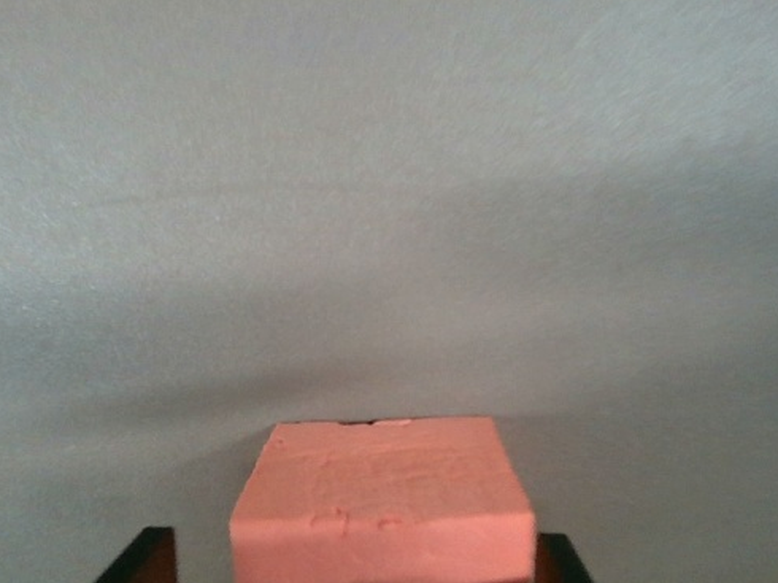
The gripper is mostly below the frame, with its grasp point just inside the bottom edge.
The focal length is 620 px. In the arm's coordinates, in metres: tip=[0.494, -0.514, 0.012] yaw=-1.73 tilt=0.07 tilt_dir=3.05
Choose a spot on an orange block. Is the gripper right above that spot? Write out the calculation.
Orange block: at (383, 567)
Going straight down, the gripper lands at: (356, 568)
Error right in the image ≈ 0.008 m
Error up in the image ≈ 0.025 m
Image right, in the arm's axes = (cos(yaw), sin(yaw)) = (cos(-1.73), sin(-1.73)) = (-0.159, -0.987)
Image up, in the arm's axes = (-sin(yaw), cos(yaw)) = (0.987, -0.159)
Move = error right × image right + error up × image up = 0.008 × (-0.159, -0.987) + 0.025 × (0.987, -0.159) = (0.023, -0.012) m
Goal = tip + move = (0.494, -0.514) + (0.023, -0.012) = (0.517, -0.526) m
Length of the move = √(0.023² + (-0.012)²) = 0.026 m
Lined up (within 0.02 m)? 0.026 ≥ 0.02, so no
